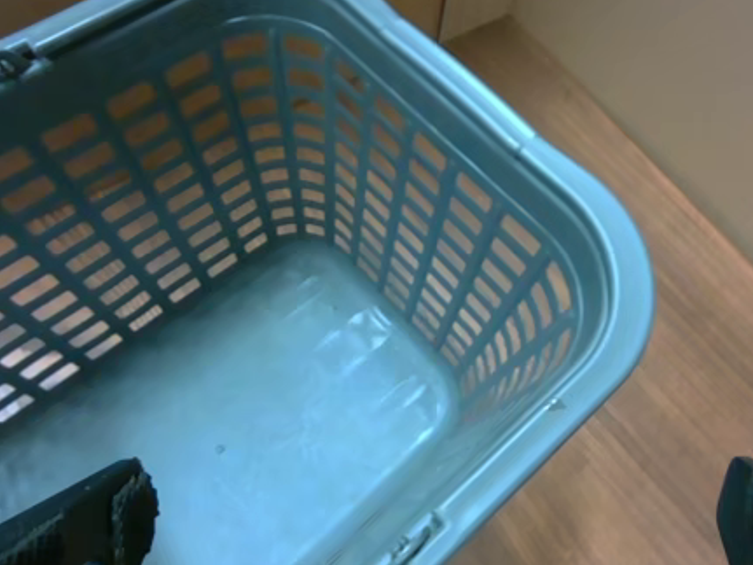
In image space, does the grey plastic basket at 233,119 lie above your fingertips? Yep.
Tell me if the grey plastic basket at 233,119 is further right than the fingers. Nope.
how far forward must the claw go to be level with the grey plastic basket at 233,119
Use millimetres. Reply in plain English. The grey plastic basket at 233,119 lies ahead of the gripper tips, along the gripper axis, by 309 mm.
